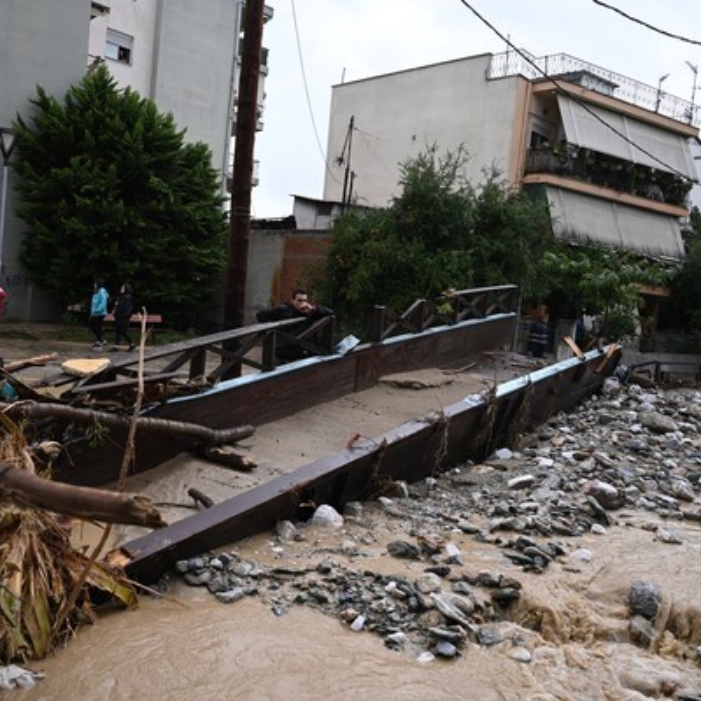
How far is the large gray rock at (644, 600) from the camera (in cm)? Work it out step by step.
Endpoints: (644, 580), (644, 618)
Actual size ≈ 23.1 cm
Size in pixels = 618 − 580 = 38 px
Focal length ≈ 740 px
Distance = focal length × actual size ÷ size in pixels = 740 × 23.1 ÷ 38 = 449.8 cm
